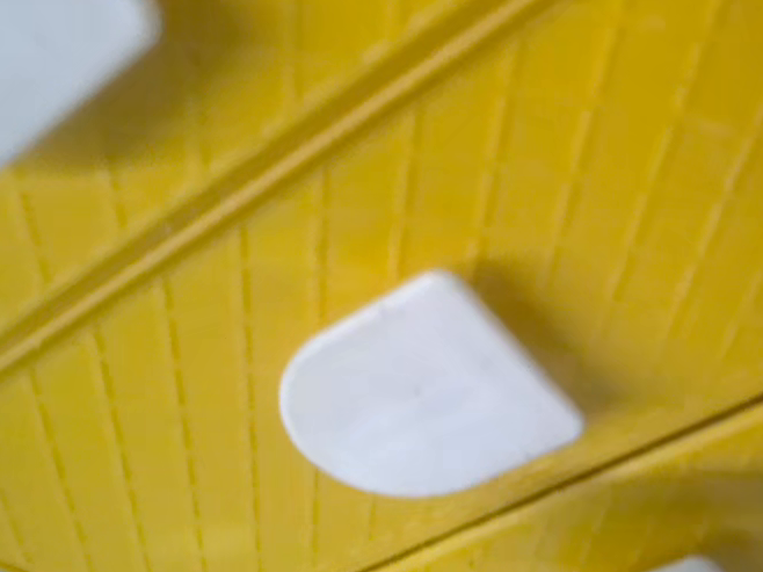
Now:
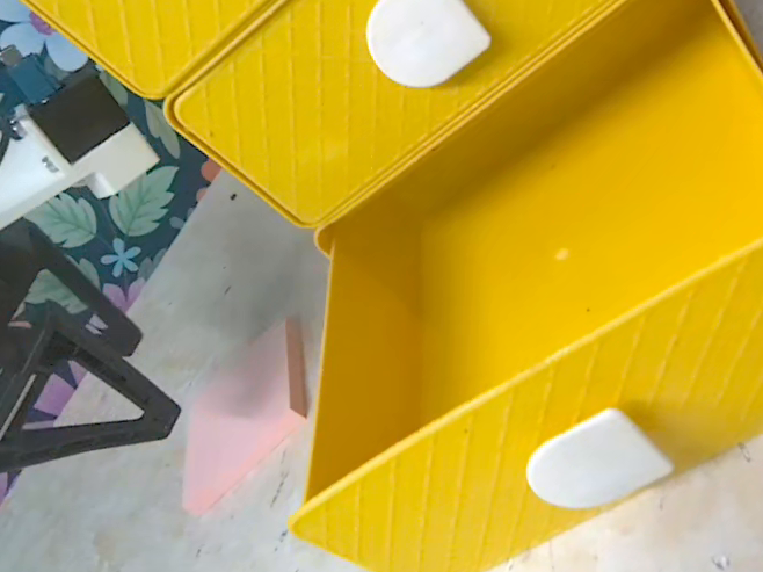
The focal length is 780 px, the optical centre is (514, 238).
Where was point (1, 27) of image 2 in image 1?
out of view
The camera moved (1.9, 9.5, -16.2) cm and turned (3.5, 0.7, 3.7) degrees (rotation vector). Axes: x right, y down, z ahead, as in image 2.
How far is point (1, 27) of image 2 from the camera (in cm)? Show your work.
In image 1: out of view, so can't triangulate
Depth: about 68.8 cm
